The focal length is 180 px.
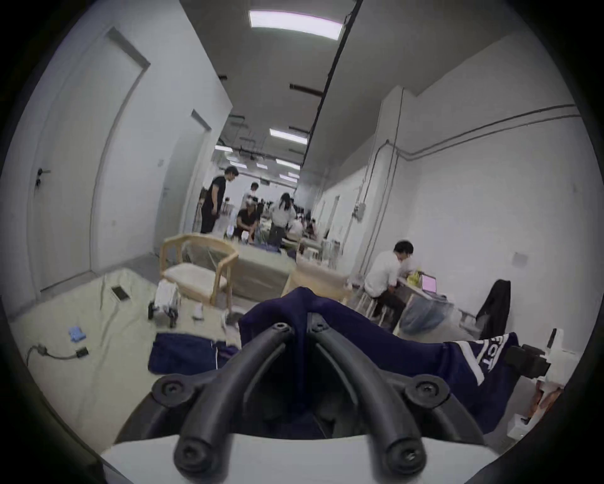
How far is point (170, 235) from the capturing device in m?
2.612

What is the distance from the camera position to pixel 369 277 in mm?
2108

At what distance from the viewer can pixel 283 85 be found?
173.98 inches

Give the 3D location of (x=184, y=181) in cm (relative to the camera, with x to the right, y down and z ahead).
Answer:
(-205.8, -107.1, 257.6)

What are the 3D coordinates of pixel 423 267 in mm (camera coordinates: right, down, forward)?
(1907, 393, 2388)

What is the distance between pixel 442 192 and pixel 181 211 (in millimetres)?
4559

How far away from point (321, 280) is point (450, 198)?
8.106 ft

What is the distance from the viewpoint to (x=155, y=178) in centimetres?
177.3

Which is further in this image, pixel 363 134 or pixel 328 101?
pixel 363 134

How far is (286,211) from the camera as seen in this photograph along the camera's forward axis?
4227mm

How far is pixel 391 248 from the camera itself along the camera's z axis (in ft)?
11.219

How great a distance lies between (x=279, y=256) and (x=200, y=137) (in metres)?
2.576

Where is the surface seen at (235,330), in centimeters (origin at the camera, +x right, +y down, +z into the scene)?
(-31.0, 41.0, 73.7)

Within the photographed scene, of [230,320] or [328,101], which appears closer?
[230,320]

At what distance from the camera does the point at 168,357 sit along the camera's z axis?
43.2 cm

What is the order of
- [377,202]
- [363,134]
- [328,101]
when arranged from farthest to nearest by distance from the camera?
[363,134] → [328,101] → [377,202]

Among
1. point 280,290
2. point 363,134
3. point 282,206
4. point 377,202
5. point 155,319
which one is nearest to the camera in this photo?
point 155,319

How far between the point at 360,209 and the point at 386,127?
225.8 cm

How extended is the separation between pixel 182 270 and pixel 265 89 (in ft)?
21.986

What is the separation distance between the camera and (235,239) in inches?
105.99

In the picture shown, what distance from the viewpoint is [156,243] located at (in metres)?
2.218

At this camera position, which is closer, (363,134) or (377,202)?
(377,202)

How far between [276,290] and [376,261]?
4.224 ft
